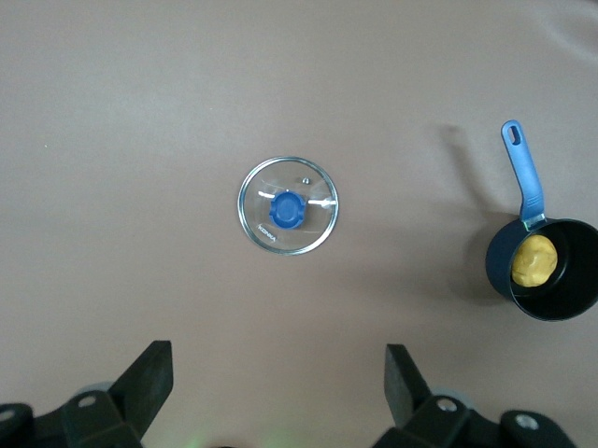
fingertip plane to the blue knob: 0.420 metres
